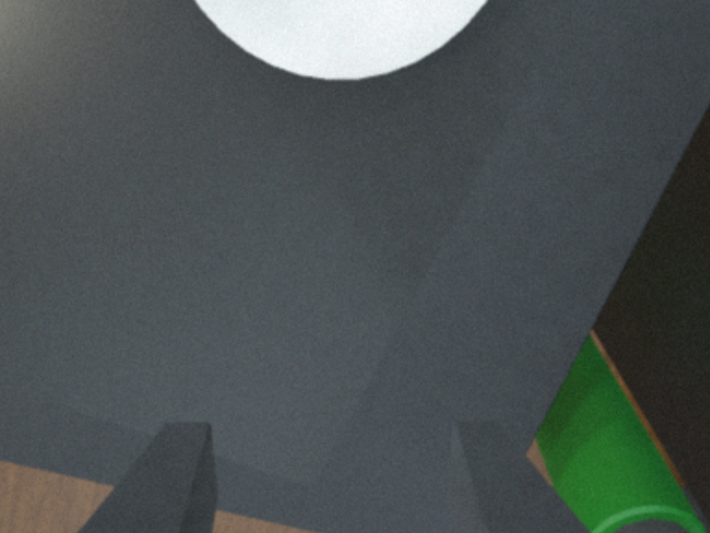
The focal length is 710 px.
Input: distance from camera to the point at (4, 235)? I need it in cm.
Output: 43.0cm
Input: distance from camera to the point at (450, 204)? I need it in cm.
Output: 42.6cm
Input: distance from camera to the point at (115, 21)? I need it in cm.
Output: 37.5cm
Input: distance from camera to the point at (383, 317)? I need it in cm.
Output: 46.0cm
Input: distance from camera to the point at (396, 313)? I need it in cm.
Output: 45.9cm
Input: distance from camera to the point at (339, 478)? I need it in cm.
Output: 52.0cm
